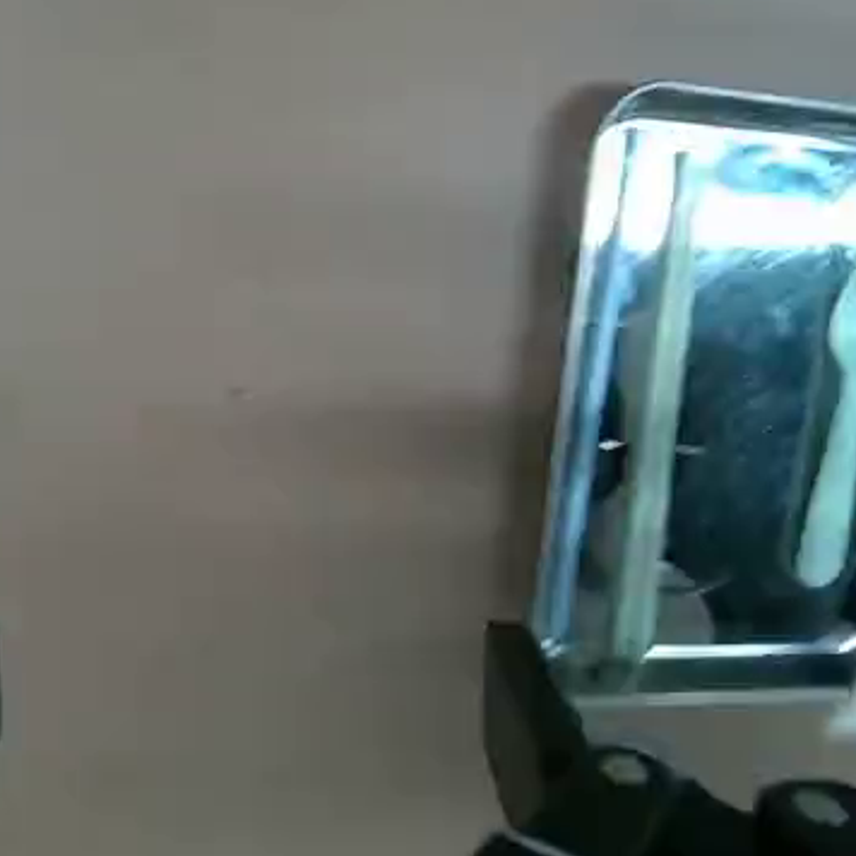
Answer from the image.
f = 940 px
Query: How far forward along the gripper's axis does the fork at pixel [854, 337] sit relative to the gripper's fingertips?
1: 0.275 m
2: 0.161 m
Result: 1
Query: camera view, up or down, to get the fingers pointed at the fork at pixel [854, 337]
1: up
2: down
Result: 1
Query: Which direction, left or right, aligns the end effector with the fork at pixel [854, 337]?
1: left
2: right
Result: 2
